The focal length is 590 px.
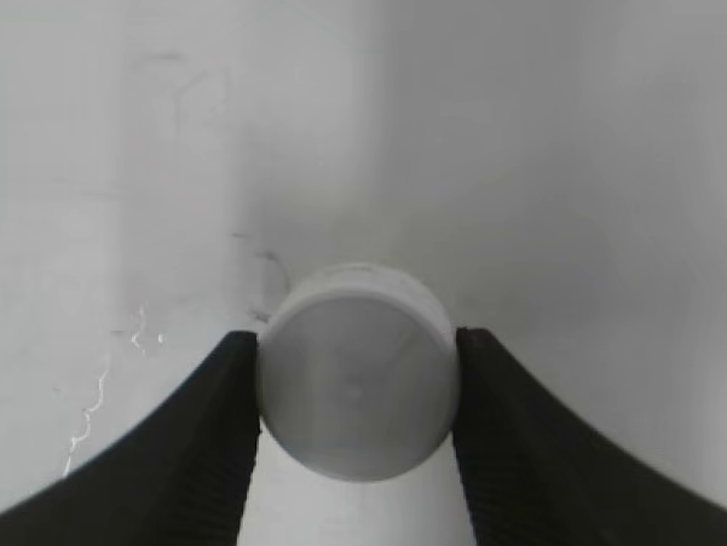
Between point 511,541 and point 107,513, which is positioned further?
point 511,541

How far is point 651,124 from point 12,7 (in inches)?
5.43

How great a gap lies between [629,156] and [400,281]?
55 mm

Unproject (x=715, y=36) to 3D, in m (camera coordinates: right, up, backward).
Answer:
(0.070, 0.047, -0.118)

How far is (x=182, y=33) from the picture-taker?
12.6 cm

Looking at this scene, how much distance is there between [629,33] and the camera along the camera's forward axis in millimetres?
119

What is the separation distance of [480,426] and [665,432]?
59mm

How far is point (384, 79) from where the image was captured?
0.408 ft

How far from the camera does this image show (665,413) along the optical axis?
13.4 cm

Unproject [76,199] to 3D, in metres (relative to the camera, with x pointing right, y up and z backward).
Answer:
(-0.065, 0.017, -0.135)

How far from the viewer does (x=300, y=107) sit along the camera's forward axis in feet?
0.42

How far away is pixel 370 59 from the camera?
0.12 metres

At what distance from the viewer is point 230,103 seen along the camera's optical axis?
0.13 meters

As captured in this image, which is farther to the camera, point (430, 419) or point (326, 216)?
point (326, 216)

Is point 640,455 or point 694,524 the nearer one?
point 694,524

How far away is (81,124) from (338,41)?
0.06 metres

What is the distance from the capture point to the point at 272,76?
4.96 inches
